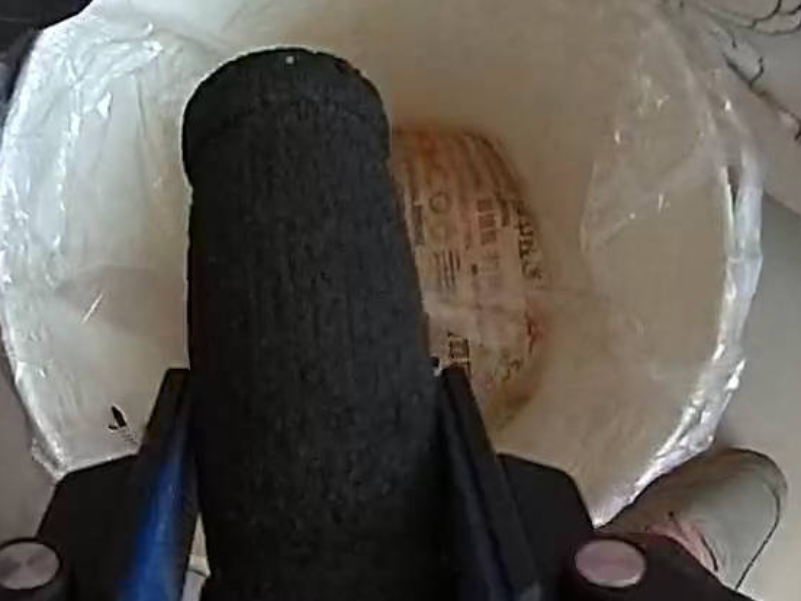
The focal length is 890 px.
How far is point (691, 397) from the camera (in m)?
0.24
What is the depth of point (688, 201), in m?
0.25
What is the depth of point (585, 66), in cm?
33.5
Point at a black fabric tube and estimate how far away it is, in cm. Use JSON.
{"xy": [325, 513], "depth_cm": 10.0}
